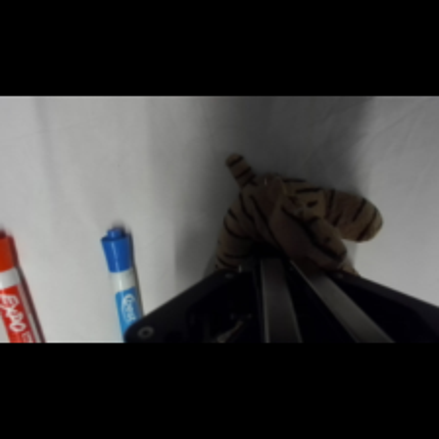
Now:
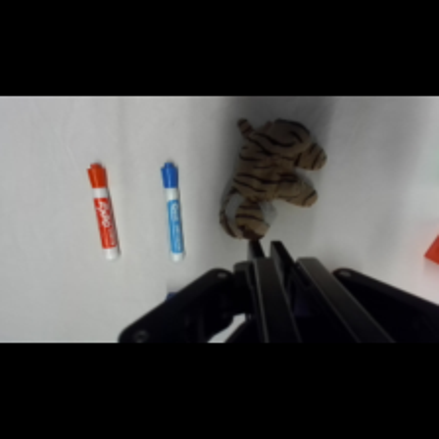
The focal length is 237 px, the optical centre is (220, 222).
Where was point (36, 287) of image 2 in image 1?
out of view
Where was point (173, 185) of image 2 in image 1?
[123, 266]
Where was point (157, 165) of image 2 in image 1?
[98, 235]
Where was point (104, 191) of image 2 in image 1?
[11, 275]
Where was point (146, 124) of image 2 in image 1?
[71, 167]
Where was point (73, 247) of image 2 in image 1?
out of view
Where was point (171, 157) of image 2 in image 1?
[119, 218]
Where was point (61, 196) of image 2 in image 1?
out of view
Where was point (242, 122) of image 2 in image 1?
[234, 161]
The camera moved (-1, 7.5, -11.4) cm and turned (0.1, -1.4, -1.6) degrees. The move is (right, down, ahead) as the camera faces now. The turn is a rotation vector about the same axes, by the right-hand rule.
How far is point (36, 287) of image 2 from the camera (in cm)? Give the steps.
In image 1: out of view, so can't triangulate
Depth by eye ≈ 34.2 cm
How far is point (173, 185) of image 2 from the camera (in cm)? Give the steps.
In image 1: (123, 266)
Lens distortion: small
With the camera's turn undone = (123, 266) rotated by (-0.1, 1.4, 1.6) degrees = (128, 263)
Shift in y = 263 − 185 = 78 px
Pixels from centre = 263 − 222 = 41 px
Depth = (focal length × move down − pixels from centre × move ahead) ÷ shift = (237 × 7.5 − 41 × (-11.4)) ÷ 78 = (1777.5 − (-467.4)) ÷ 78 = 2244.9 ÷ 78 = 28.8 cm
